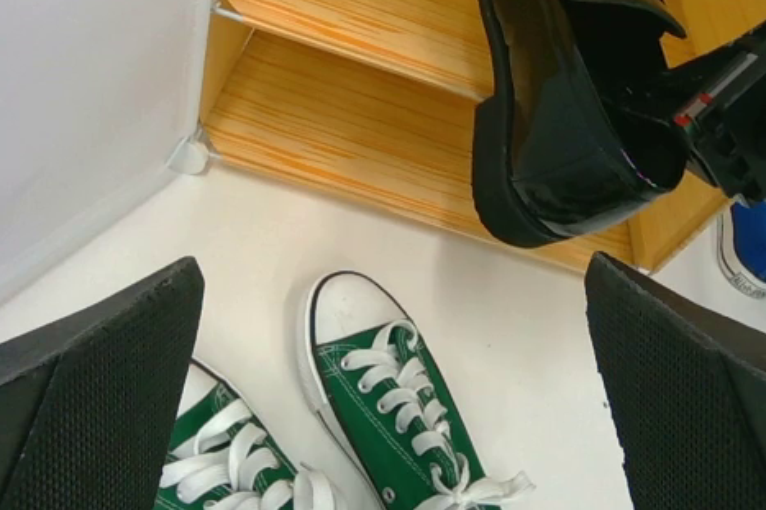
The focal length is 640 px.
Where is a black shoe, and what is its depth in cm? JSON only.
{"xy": [568, 161], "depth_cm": 33.7}
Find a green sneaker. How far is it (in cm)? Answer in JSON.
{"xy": [374, 386], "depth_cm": 39.9}
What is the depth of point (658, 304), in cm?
10.8
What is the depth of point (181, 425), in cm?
34.9
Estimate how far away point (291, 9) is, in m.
0.45
